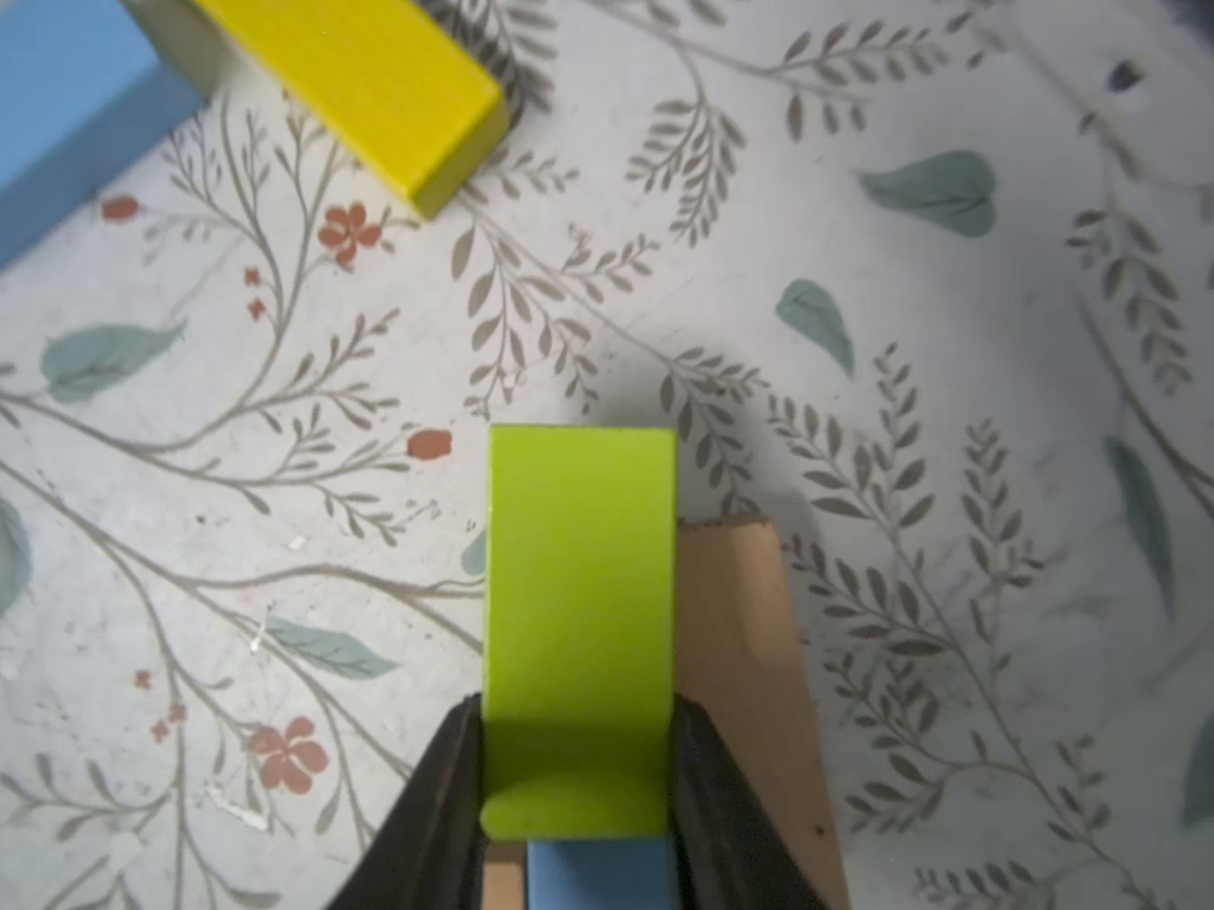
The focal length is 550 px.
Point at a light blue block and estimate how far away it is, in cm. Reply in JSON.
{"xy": [52, 93], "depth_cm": 10.7}
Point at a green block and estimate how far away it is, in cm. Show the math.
Location: (582, 488)
Edge pixels: (486, 632), (672, 634)
Size in pixels = sqrt((672 - 486)^2 + (634 - 632)^2) = 186 px
Real size: about 2.9 cm
Distance from the camera = focal length * real size / size in pixels = 550 * 2.9 / 186 = 8.6 cm
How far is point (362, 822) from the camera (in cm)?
11.6
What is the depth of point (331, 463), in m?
0.119
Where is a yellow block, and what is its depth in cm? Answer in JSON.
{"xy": [355, 49], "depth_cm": 10.9}
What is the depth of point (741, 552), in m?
0.105
